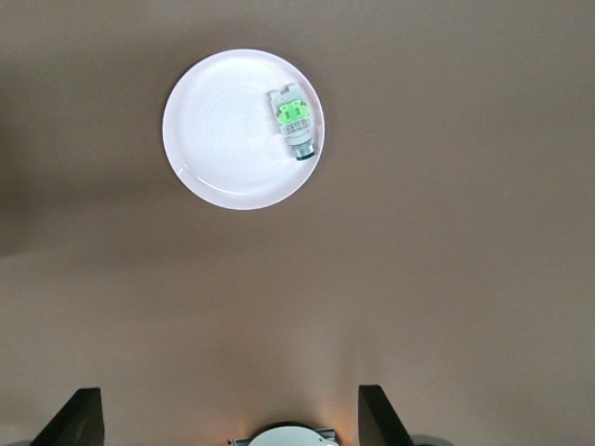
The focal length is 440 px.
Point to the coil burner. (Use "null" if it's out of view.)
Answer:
null
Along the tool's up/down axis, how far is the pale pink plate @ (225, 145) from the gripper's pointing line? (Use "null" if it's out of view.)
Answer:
12.4 cm up
